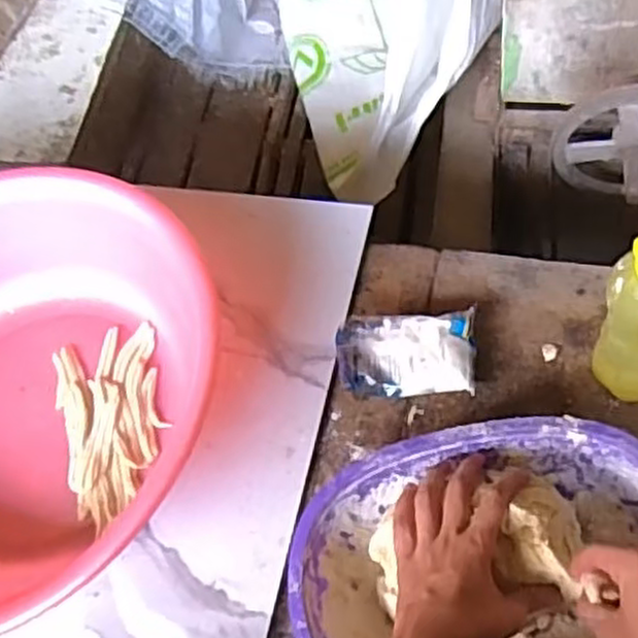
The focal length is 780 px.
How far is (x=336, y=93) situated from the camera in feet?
3.979

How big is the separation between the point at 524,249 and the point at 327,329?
0.559 m

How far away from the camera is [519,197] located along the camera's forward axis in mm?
1149

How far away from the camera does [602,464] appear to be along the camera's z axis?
2.016 ft

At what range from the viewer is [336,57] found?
1231mm

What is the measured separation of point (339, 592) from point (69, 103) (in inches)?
37.41

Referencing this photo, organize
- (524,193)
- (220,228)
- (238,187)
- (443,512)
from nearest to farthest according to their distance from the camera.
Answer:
(443,512) → (220,228) → (524,193) → (238,187)

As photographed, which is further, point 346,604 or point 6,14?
point 6,14

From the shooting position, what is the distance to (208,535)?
686mm

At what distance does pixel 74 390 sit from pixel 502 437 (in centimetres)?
40.7

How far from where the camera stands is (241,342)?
0.770 meters

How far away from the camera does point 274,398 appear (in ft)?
2.396

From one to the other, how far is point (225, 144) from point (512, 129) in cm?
55.8

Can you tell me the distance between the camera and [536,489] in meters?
0.580

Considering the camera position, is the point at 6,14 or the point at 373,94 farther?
the point at 6,14

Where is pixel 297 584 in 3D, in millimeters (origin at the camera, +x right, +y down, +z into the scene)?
(-15, 203, 591)

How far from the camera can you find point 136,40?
1.440m

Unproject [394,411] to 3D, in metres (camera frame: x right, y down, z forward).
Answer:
(0.071, 0.087, 0.715)

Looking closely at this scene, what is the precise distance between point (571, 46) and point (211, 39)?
739mm

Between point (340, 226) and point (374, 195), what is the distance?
13.45 inches

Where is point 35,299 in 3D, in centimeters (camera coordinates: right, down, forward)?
(-28.5, -1.8, 83.9)

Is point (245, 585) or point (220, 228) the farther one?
point (220, 228)

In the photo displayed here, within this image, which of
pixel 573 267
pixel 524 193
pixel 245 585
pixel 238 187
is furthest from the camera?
pixel 238 187
